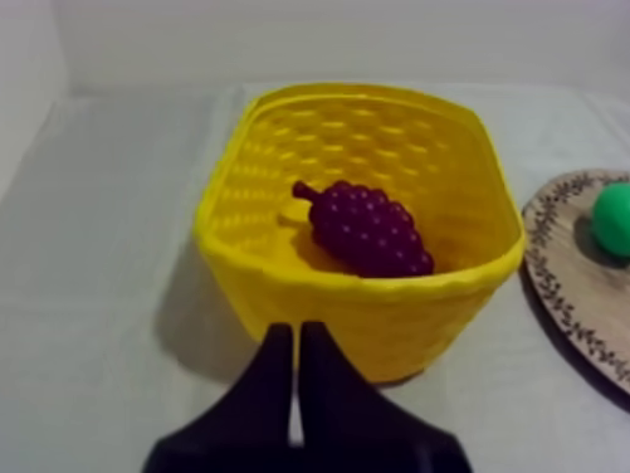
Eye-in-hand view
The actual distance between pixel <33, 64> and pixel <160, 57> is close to 0.185 m.
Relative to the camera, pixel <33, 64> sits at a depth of 0.543 m.
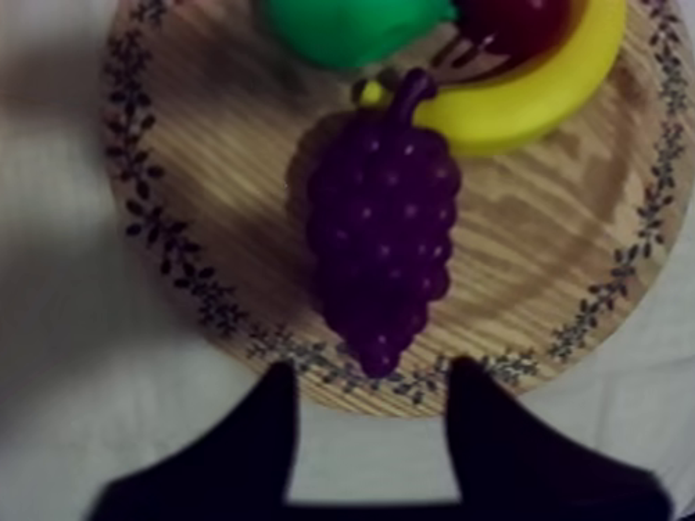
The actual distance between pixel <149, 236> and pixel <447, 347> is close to 0.162 m.
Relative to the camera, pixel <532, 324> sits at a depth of 0.282 m.
